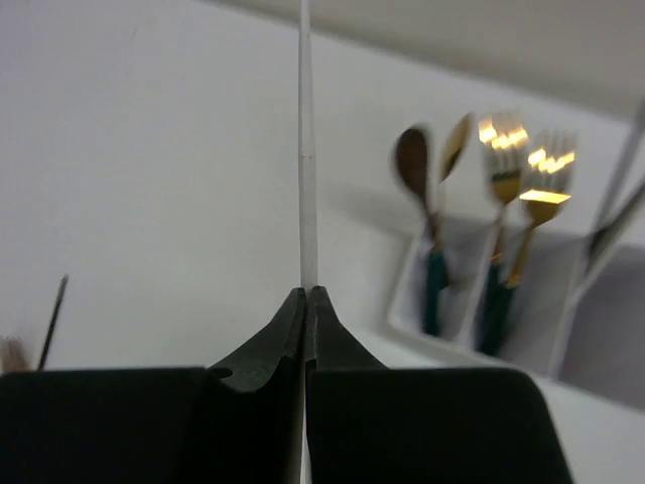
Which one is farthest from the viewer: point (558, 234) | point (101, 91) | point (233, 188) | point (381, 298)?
point (101, 91)

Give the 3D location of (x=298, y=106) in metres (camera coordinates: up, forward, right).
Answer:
(0.140, 0.403, -0.026)

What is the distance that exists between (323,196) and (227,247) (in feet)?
0.341

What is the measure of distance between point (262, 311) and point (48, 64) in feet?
1.213

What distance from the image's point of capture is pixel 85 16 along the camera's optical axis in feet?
1.469

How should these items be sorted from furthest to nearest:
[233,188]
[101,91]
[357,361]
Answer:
[101,91]
[233,188]
[357,361]

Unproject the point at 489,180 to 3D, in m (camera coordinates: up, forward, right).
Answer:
(0.040, 0.248, 0.103)

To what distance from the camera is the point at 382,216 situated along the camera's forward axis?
37.6cm

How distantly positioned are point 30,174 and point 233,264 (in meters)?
0.242

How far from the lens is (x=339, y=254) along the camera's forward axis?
1.218 feet

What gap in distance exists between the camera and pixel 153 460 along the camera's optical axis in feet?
0.096

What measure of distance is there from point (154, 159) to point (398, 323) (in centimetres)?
29.0

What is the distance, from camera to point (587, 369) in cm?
27.4

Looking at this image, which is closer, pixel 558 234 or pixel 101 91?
pixel 558 234

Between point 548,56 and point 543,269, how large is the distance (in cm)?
21.3

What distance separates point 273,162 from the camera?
0.395 meters

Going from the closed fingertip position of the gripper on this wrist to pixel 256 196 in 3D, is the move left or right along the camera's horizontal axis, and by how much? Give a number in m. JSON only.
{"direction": "left", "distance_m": 0.061}

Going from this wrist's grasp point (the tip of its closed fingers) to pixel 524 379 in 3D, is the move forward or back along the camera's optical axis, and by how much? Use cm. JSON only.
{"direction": "back", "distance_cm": 11.5}

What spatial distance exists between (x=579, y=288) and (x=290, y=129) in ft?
0.940

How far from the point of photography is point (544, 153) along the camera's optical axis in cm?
24.6

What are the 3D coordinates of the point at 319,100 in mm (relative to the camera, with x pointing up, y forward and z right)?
(147, 406, -5)

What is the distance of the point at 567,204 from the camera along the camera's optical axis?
0.366 meters

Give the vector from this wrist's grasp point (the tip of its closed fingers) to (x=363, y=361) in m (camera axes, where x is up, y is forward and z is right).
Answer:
(-0.004, -0.069, 0.013)

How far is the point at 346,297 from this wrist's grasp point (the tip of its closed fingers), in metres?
0.217

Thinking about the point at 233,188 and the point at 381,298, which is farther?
the point at 233,188

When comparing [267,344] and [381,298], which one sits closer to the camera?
[267,344]

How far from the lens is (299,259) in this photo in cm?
37.2
